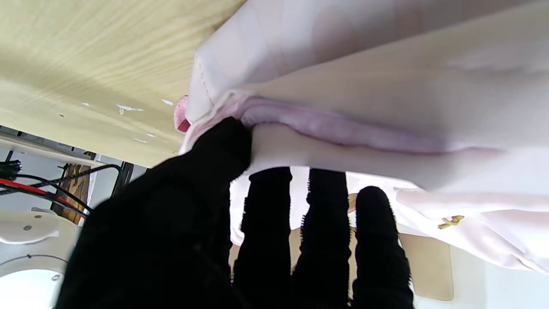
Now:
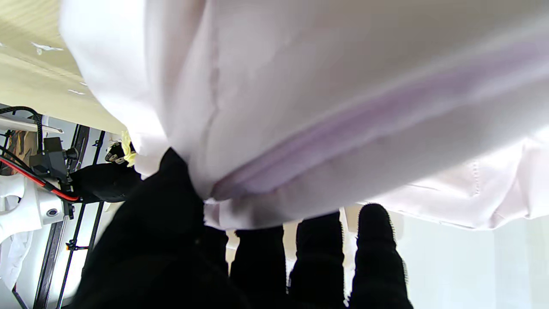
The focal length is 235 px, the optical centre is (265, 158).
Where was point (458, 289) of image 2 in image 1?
out of view
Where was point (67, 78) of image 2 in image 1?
[137, 130]
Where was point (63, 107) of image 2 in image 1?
[123, 151]
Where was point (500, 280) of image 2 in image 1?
out of view
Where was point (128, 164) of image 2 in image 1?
hidden
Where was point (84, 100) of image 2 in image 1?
[145, 147]
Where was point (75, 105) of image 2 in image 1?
[135, 149]
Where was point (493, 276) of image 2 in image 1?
out of view
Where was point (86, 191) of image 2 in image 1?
hidden
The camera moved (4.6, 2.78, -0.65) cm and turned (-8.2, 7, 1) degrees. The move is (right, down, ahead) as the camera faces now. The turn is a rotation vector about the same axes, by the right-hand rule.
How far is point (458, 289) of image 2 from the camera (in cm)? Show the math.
Match in image 1: out of view, so can't triangulate
Depth ≈ 43.7 cm
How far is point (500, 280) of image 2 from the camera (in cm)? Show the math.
Match in image 1: out of view, so can't triangulate
Depth ≈ 41.5 cm
